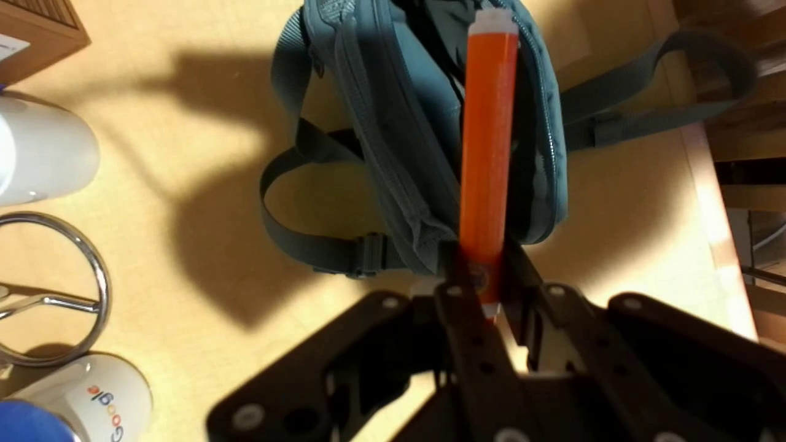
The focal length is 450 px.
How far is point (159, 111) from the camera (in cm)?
37.4
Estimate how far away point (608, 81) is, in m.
0.325
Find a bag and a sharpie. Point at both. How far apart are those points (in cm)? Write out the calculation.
Bag: pixel (393, 141), depth ≈ 22.4 cm
Sharpie: pixel (488, 123), depth ≈ 14.4 cm
Difference across the image ≈ 3.2 cm
Depth difference = 22.4 - 14.4 = 8.0 cm
Distance = √(difference across the image² + depth difference²) = √(3.2² + 8.0²) = 8.6 cm
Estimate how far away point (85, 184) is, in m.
0.381
